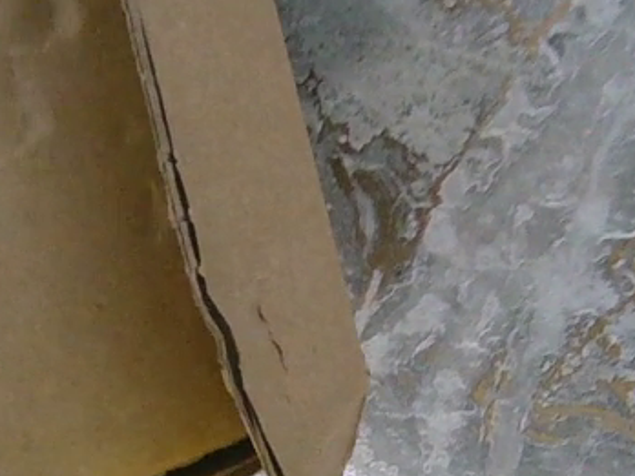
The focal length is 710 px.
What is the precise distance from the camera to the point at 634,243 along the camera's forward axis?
13.4 centimetres

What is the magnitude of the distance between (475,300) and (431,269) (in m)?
0.011

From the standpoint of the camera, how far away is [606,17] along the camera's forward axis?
0.131 meters

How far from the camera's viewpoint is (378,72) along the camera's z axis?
0.499 feet

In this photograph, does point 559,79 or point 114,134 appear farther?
point 559,79

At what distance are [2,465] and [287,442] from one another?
3.5cm

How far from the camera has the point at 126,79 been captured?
97 millimetres

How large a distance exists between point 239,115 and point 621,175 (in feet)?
0.248

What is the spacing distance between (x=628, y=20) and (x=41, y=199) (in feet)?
0.341

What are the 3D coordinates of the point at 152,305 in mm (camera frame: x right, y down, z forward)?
(-23, 9, 97)

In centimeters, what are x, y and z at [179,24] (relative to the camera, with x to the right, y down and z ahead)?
(-1.8, -2.7, 9.1)

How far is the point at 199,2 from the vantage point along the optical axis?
0.095 m

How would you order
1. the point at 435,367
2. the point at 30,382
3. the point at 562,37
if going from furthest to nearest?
the point at 435,367, the point at 562,37, the point at 30,382

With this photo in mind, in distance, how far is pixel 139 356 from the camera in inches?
3.74

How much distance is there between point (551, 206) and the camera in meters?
0.140

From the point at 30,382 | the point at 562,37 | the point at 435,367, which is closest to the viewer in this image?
the point at 30,382

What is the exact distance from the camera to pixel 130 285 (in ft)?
0.312

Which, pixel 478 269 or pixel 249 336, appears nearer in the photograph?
pixel 249 336

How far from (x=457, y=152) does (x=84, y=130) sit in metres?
0.080

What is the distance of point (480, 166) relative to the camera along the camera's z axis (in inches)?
5.72

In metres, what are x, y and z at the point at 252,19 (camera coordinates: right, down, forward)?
(-0.009, -0.031, 0.103)

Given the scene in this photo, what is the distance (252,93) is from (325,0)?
0.207 ft

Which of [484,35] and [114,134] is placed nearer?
[114,134]
